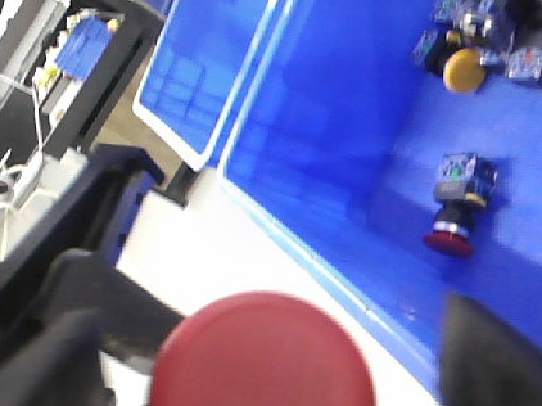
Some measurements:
The gripper needs to line up with the red mushroom button at <262, 396>; what side-to-side move does that take? Answer in mm. Use a full sentence.
Measured left/right from the fingertips, the red mushroom button at <262, 396> sits 2 mm to the left.

